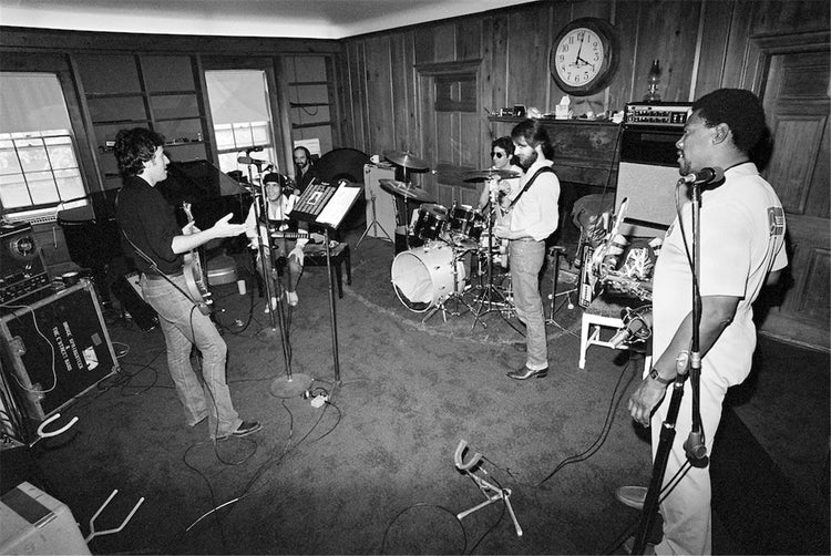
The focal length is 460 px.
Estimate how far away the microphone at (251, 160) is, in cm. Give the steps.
Opposite edges: (237, 160), (267, 161)
Physical span parallel to the image plane ≈ 20.6 cm
Span in the image = √((267 − 237)² + (161 − 160)²) = 30 px
Depth = focal length × physical span ÷ span in the image = 460 × 20.6 ÷ 30 = 315.9 cm
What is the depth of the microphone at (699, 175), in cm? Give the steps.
Opposite edges: (679, 178), (723, 177)
Physical span parallel to the image plane ≈ 13.8 cm
Span in the image = √((723 − 679)² + (178 − 177)²) = 44 px
Depth = focal length × physical span ÷ span in the image = 460 × 13.8 ÷ 44 = 144.3 cm
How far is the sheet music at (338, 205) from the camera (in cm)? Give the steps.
Opposite edges: (354, 184), (325, 225)
Physical span parallel to the image plane ≈ 33.4 cm
Span in the image = √((354 − 325)² + (225 − 184)²) = 50 px
Depth = focal length × physical span ÷ span in the image = 460 × 33.4 ÷ 50 = 307.3 cm
